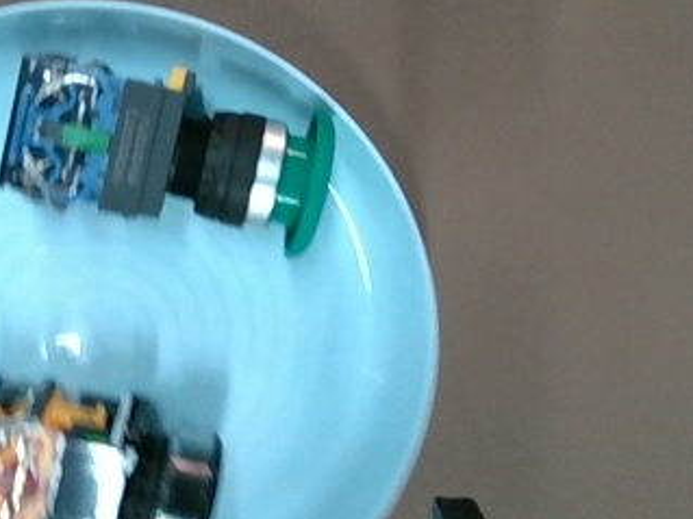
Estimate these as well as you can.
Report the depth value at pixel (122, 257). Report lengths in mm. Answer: 229
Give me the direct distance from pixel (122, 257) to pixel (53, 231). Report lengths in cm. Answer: 2.0
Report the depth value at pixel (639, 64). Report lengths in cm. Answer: 24.8
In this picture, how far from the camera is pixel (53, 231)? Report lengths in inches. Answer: 8.8
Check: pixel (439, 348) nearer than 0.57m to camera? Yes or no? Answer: yes
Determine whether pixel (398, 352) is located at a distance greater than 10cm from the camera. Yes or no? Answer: yes
